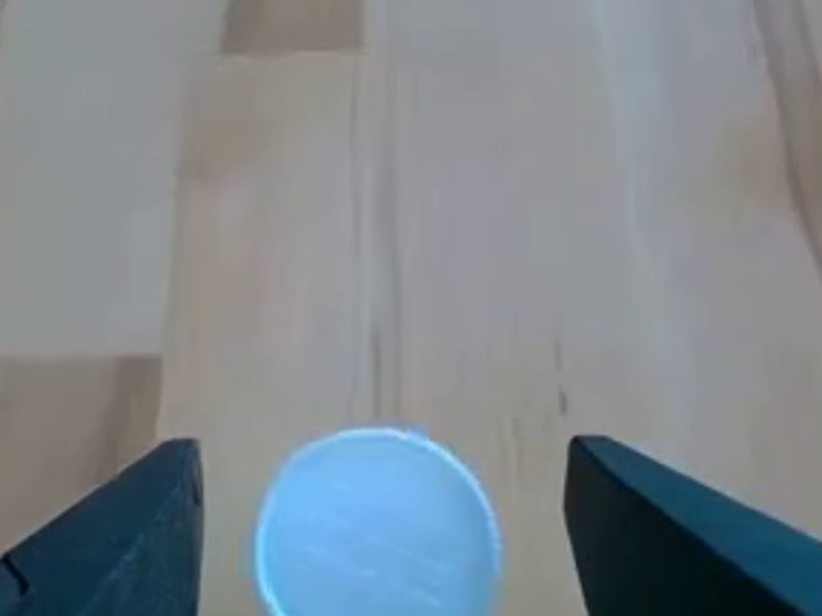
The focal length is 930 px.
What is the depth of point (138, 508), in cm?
8.3
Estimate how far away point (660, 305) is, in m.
0.171
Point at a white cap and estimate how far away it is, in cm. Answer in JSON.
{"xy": [379, 548], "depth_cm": 10.1}
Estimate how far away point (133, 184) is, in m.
0.191
